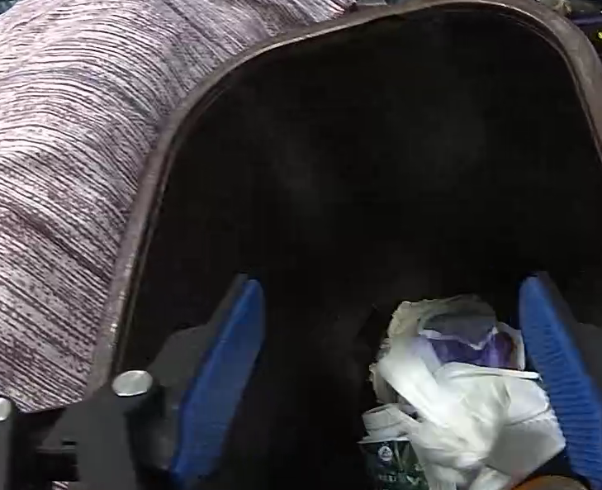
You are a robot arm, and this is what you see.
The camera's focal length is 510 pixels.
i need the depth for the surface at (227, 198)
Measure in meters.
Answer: 0.280 metres
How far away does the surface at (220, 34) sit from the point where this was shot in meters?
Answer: 0.301 metres
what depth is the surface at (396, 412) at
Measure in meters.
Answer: 0.328 metres
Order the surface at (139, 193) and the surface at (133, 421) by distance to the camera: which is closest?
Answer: the surface at (133, 421)
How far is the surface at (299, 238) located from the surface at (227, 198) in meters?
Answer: 0.081 metres
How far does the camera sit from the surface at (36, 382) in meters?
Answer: 0.186 metres
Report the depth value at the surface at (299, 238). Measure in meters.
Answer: 0.348 metres
